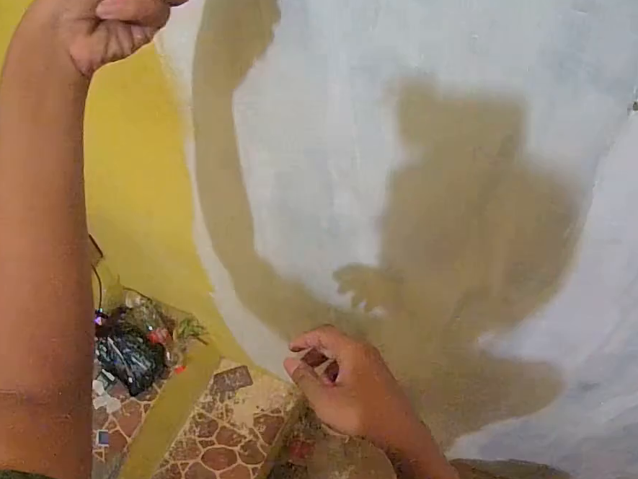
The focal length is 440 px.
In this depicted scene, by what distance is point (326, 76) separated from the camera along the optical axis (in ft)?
1.413

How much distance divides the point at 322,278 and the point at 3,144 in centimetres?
58.8

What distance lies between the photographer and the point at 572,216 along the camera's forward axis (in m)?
0.423

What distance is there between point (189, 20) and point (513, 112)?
0.347 metres

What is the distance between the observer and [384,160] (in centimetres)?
49.5

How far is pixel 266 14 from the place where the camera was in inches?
15.54

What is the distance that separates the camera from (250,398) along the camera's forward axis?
4.507 feet

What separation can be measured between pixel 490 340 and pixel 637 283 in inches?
11.92

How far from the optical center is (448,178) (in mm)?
470

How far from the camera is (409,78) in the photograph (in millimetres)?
395

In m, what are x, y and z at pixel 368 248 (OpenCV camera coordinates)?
(0.071, 0.013, 0.643)

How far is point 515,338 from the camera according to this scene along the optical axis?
668mm

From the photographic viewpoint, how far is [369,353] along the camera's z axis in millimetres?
380

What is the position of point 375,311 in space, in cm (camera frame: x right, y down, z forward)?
(9.9, 12.6, 76.9)

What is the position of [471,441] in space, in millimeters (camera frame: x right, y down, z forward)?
(441, 563, 1109)
